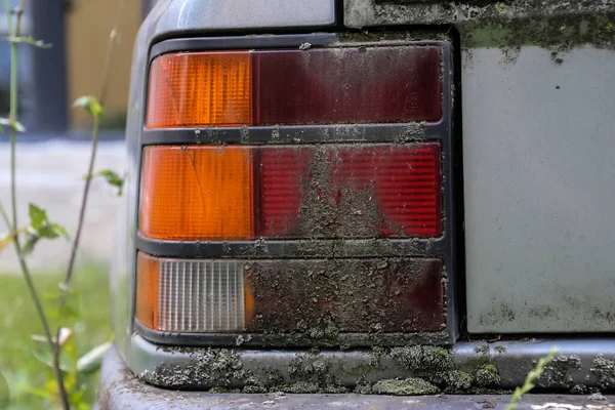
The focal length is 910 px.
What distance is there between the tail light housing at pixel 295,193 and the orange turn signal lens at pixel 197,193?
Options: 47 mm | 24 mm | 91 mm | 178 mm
91 mm
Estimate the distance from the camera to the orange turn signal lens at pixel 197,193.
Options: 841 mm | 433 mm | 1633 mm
841 mm
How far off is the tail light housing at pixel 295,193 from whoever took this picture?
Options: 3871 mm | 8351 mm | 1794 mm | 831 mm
831 mm
